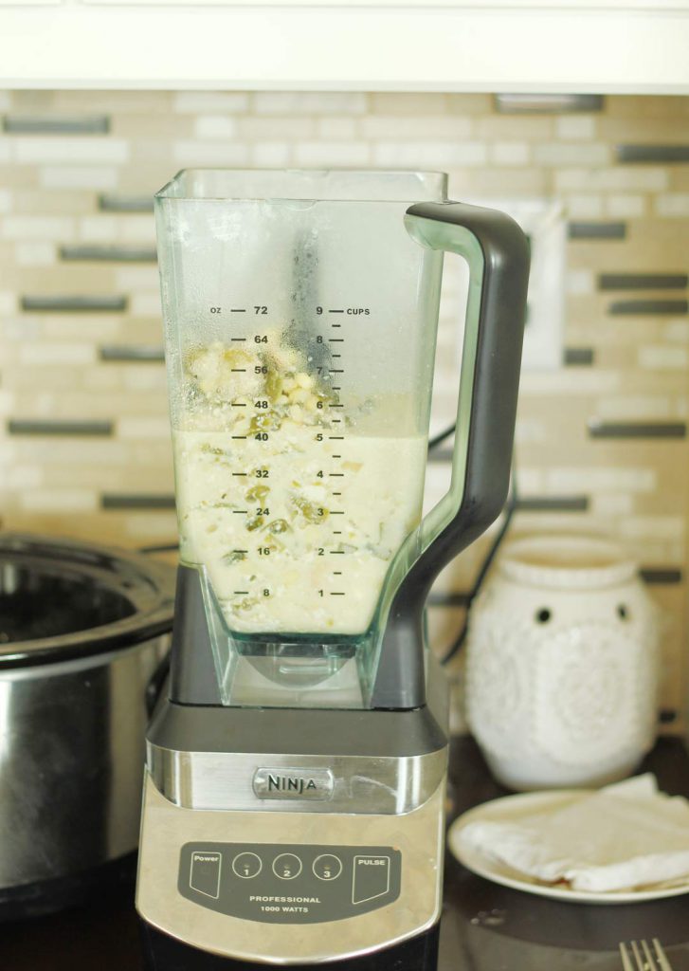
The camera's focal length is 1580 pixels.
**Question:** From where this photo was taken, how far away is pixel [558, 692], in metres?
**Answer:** 0.995

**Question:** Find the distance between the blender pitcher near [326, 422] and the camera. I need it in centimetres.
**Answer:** 78.0

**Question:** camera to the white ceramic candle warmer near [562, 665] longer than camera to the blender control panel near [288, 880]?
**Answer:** Yes.

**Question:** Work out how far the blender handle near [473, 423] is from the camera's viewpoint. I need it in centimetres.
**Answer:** 73.2

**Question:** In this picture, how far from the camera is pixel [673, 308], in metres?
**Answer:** 1.091

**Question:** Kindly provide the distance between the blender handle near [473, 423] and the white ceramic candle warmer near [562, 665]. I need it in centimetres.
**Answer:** 30.9

